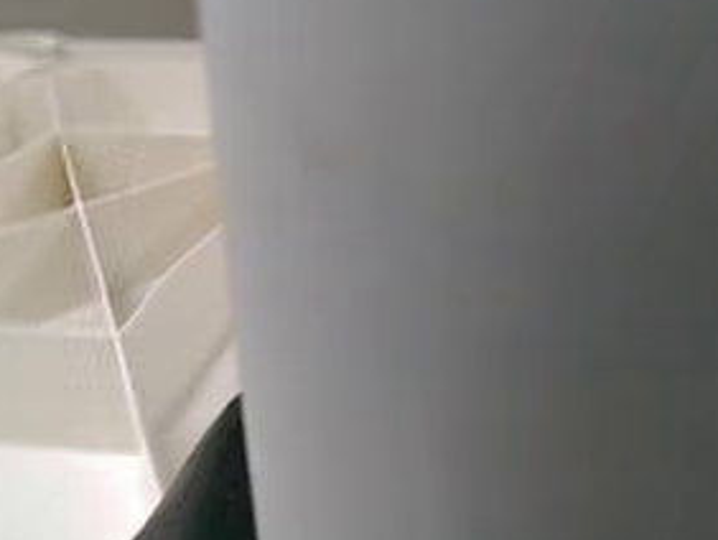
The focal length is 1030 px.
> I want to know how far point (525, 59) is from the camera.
It's 0.046 meters away.
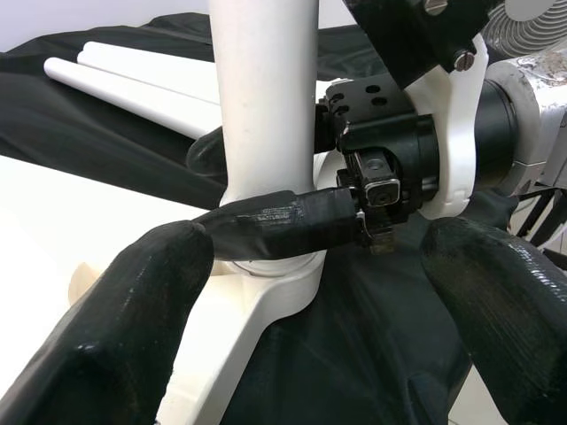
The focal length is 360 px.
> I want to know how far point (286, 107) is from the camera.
It's 0.136 meters away.
